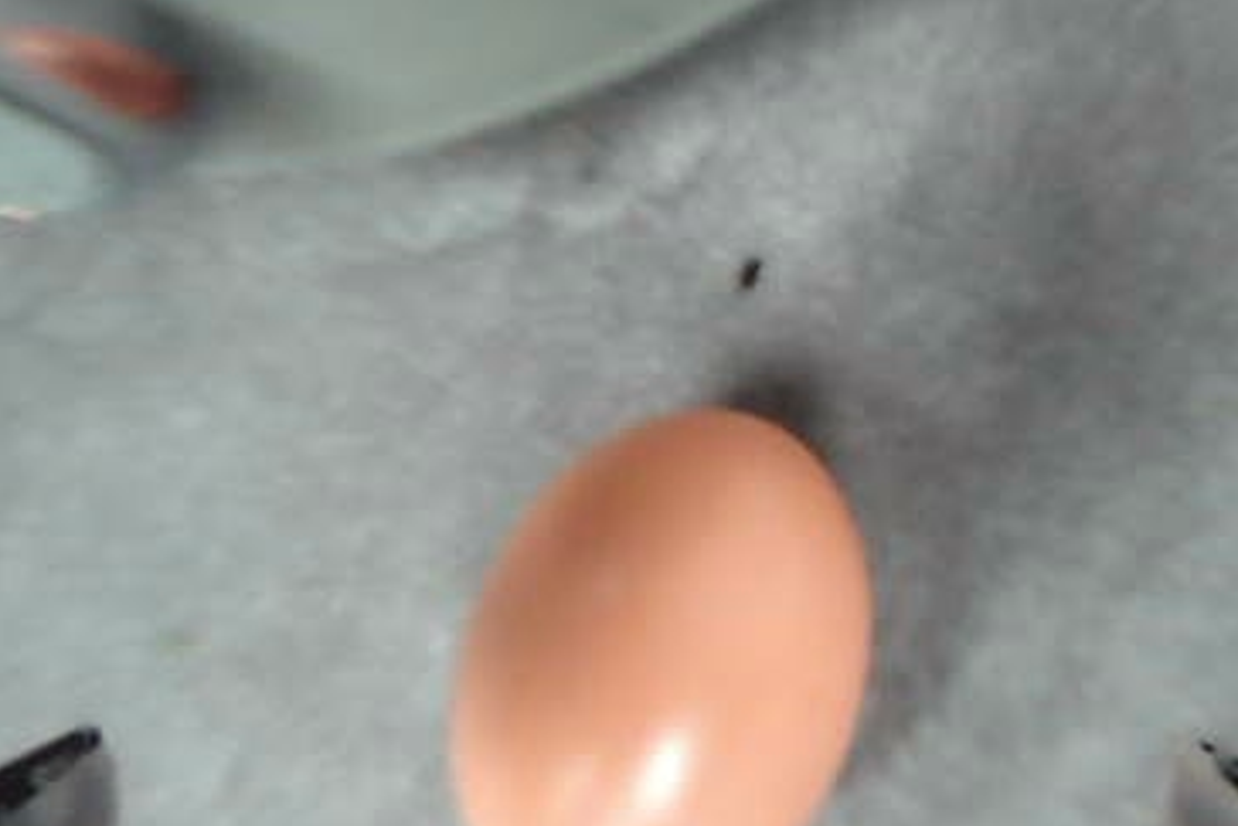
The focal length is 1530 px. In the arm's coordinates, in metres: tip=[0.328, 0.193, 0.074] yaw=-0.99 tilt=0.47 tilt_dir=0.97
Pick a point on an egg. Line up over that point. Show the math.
Egg: pixel (668, 674)
Spot straight below the gripper: (700, 754)
Offset right in the picture ≈ -0.002 m
Offset up in the picture ≈ 0.007 m
Picture right, in the arm's axes = (cos(yaw), sin(yaw)) = (cos(-0.99), sin(-0.99)) = (0.549, -0.836)
Picture up, in the arm's axes = (-sin(yaw), cos(yaw)) = (0.836, 0.549)
Move = offset right × picture right + offset up × picture up = -0.002 × (0.549, -0.836) + 0.007 × (0.836, 0.549) = (0.005, 0.006) m
Goal = tip + move = (0.328, 0.193) + (0.005, 0.006) = (0.333, 0.199) m
Distance to move = √(0.005² + 0.006²) = 0.008 m
Already lined up (within 0.02 m)? 0.008 < 0.02, so yes
